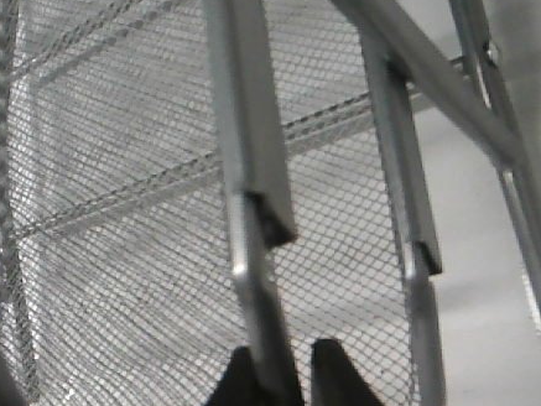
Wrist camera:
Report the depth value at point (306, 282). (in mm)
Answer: Roughly 243 mm
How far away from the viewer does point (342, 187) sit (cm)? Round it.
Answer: Roughly 24 cm
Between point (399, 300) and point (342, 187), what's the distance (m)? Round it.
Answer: Roughly 0.05 m
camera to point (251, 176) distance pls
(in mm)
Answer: Roughly 93 mm
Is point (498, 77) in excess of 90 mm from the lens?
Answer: Yes
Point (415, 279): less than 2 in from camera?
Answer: No
